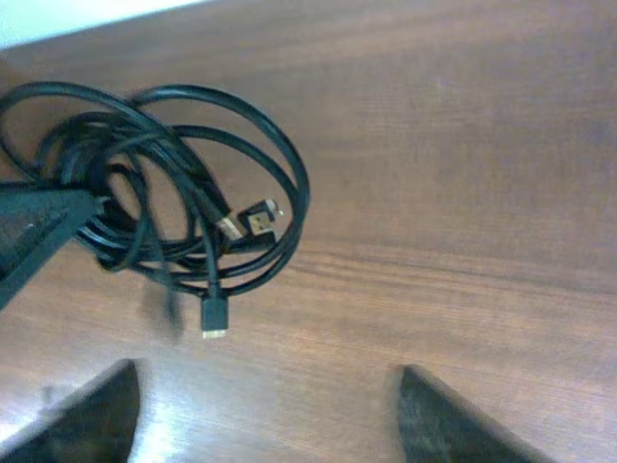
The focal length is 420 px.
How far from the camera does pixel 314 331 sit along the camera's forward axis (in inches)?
17.16

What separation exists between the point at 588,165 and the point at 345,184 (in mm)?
224

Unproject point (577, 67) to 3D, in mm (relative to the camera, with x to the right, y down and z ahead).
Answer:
(258, -158, 424)

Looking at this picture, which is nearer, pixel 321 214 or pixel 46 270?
pixel 321 214

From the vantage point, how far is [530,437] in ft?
1.159

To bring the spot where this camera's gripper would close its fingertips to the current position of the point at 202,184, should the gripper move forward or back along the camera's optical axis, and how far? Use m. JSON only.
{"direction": "forward", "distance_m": 0.119}

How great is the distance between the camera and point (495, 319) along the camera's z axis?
1.265ft

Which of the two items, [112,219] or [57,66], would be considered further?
[57,66]

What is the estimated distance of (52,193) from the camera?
0.670 feet

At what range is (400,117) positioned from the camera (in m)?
0.471

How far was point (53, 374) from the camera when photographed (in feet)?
1.758

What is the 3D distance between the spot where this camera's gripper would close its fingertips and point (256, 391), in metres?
0.372

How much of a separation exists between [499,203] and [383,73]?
200 millimetres

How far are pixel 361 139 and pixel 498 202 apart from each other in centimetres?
15.7

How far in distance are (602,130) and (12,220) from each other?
470mm

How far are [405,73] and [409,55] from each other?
0.024 m

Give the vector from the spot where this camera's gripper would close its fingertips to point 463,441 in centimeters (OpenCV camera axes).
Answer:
(3.1, -0.4, -3.1)

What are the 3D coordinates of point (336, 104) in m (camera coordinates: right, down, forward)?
(0.032, -0.152, 0.504)

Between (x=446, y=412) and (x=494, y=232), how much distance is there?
0.368m

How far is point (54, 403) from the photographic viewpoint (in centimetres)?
52.2

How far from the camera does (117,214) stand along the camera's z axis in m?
0.230

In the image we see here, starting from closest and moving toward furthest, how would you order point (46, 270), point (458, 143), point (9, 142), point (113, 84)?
point (458, 143) → point (46, 270) → point (113, 84) → point (9, 142)

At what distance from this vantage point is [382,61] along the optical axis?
0.500 metres

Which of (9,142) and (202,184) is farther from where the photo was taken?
(9,142)

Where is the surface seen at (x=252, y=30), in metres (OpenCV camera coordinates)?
(-0.080, -0.286, 0.585)

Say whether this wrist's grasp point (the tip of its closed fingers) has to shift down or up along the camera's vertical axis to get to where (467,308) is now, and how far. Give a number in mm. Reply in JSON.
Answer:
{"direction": "down", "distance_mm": 35}

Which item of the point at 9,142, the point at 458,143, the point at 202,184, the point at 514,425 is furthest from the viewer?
the point at 9,142
